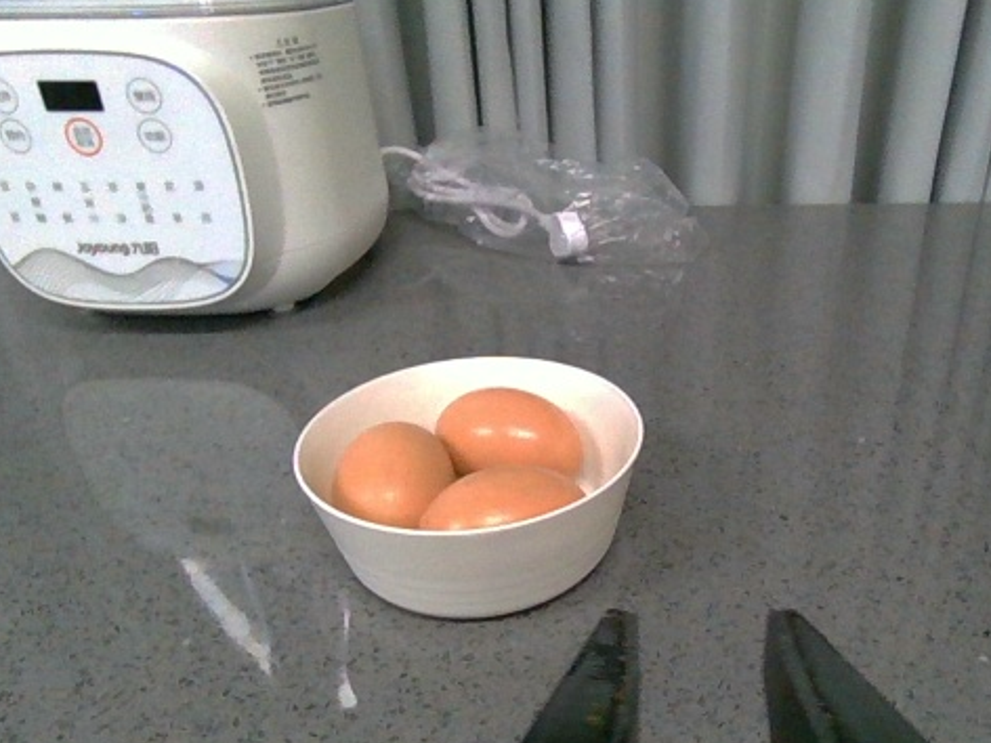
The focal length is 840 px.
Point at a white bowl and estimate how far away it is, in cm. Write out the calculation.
Pixel: (479, 571)
Opposite edges: (303, 487), (626, 487)
Size in the image = 626 - 303 = 323 px
Actual size ≈ 10.5 cm
Depth = focal length · actual size / size in the image = 840 · 10.5 / 323 = 27.3 cm
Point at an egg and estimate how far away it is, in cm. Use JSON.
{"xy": [391, 475], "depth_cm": 28.0}
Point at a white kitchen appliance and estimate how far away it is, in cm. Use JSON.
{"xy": [158, 99], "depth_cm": 40.7}
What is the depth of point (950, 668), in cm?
25.7
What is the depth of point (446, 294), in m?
0.535
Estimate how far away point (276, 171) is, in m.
0.449
